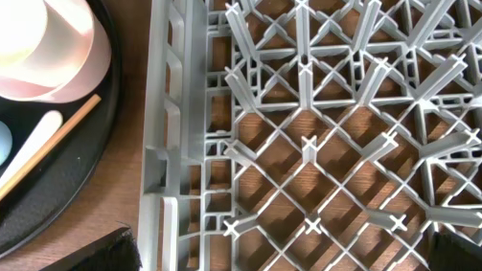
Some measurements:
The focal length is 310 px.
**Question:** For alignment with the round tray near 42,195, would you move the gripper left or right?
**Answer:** left

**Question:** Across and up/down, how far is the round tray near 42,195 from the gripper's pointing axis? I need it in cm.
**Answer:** left 24.1, down 11.4

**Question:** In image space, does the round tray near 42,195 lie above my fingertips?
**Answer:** yes

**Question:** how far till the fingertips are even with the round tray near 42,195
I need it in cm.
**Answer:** 17.9

